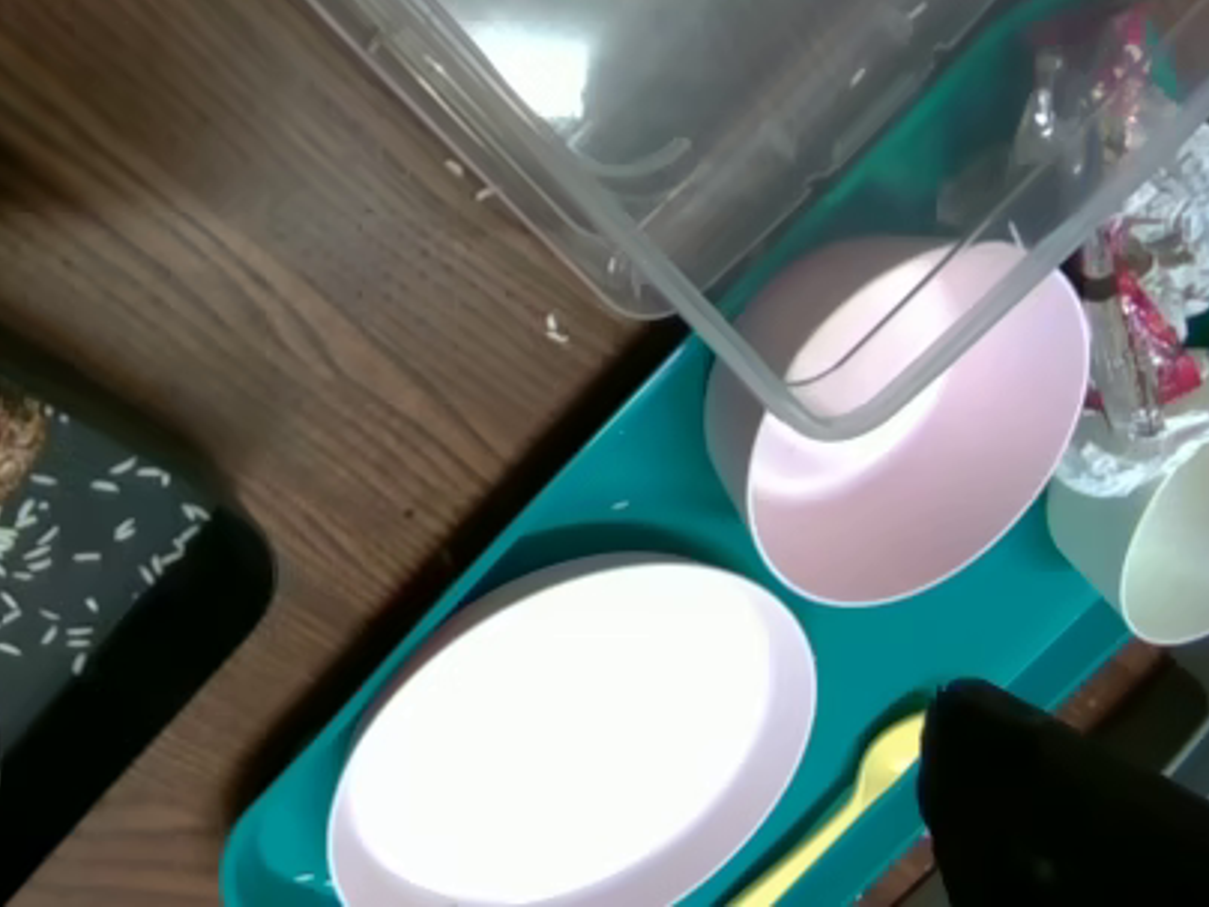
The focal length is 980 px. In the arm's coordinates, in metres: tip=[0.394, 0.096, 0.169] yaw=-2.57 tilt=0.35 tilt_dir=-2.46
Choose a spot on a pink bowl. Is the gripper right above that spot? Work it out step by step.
Pink bowl: at (881, 507)
Where the gripper would land: (224, 237)
Offset right in the picture ≈ 0.209 m
Offset up in the picture ≈ -0.106 m
Picture right, in the arm's axes = (cos(yaw), sin(yaw)) = (cos(-2.57), sin(-2.57)) = (-0.841, -0.541)
Picture up, in the arm's axes = (-sin(yaw), cos(yaw)) = (0.541, -0.841)
Move = offset right × picture right + offset up × picture up = 0.209 × (-0.841, -0.541) + (-0.106) × (0.541, -0.841) = (-0.233, -0.024) m
Goal = tip + move = (0.394, 0.096) + (-0.233, -0.024) = (0.161, 0.072) m
Distance to move = √((-0.233)² + (-0.024)²) = 0.234 m
Lined up (within 0.02 m)? 0.234 ≥ 0.02, so no
